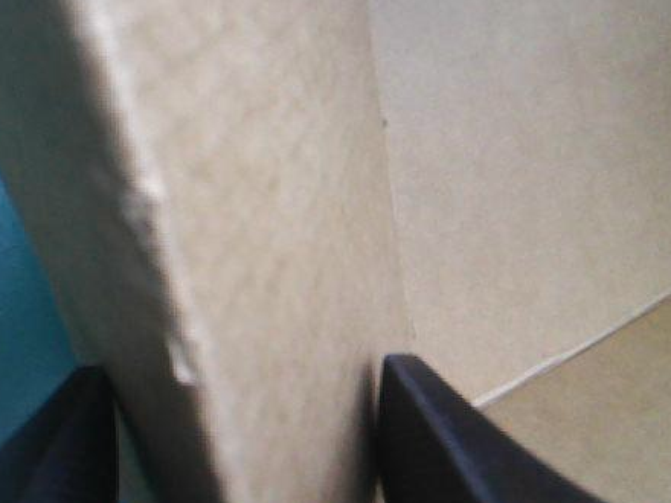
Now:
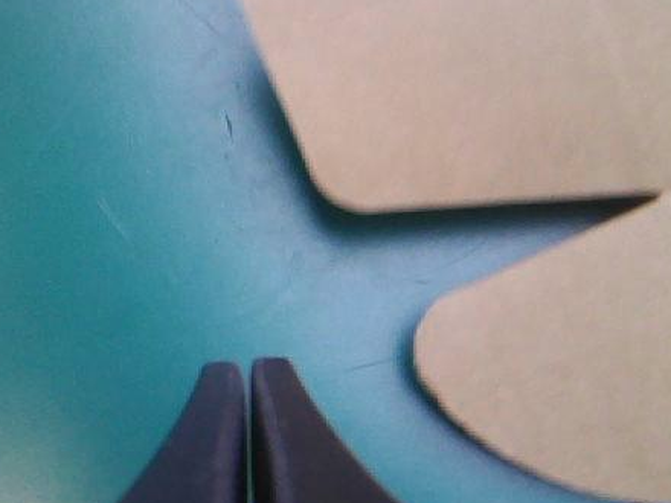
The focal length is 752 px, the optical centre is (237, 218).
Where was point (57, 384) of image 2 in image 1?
out of view
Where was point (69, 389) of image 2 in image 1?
out of view
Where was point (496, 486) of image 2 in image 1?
out of view
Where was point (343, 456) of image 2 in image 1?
on the gripper
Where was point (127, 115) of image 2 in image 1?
out of view
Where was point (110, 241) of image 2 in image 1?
out of view
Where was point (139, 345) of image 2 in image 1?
out of view
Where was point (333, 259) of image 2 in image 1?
out of view
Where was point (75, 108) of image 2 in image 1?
out of view
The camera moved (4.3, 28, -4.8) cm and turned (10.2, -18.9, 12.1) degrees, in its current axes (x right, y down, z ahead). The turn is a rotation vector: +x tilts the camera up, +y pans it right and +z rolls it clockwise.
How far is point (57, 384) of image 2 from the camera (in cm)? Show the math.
In image 1: out of view, so can't triangulate
Estimated depth: about 25.9 cm
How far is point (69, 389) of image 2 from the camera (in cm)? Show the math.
In image 1: out of view, so can't triangulate
Estimated depth: about 25.8 cm
